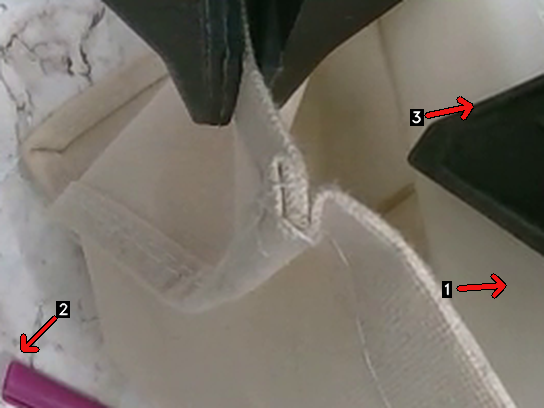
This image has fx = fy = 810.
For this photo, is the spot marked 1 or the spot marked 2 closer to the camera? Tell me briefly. The spot marked 1, it seems.
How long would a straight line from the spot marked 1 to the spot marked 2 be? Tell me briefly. Roughly 0.179 m in a straight line.
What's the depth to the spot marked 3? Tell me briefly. Estimated at 0.197 m.
